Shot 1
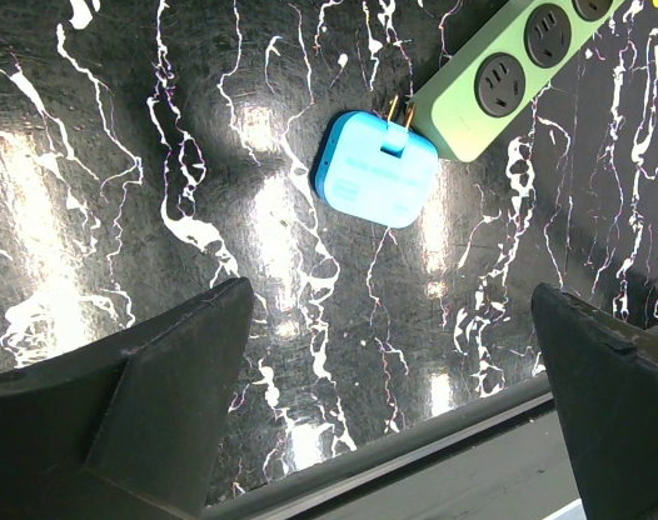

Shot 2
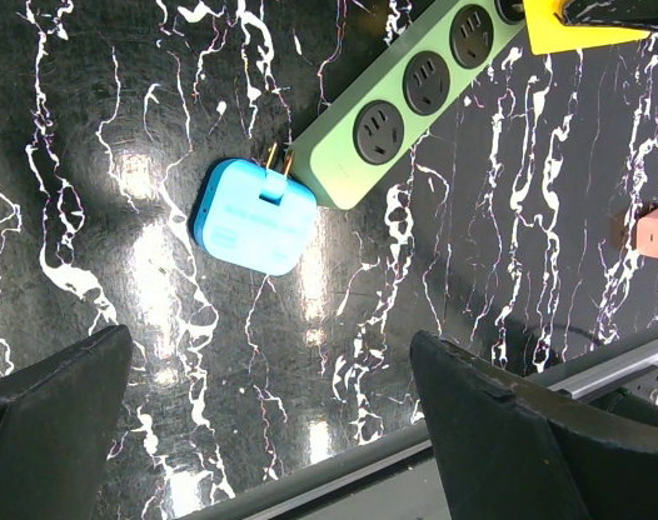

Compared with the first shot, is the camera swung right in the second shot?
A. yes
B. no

A. yes

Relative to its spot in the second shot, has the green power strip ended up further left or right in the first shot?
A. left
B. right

B. right

